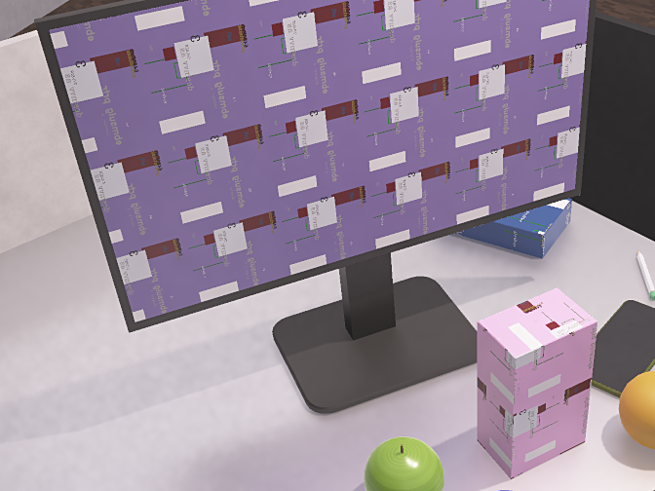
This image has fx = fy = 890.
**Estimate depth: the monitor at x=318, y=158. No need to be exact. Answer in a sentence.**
The depth is 35 inches.

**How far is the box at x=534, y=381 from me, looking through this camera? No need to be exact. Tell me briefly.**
Roughly 32 inches.

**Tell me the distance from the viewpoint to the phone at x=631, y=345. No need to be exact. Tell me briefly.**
About 39 inches from the camera.

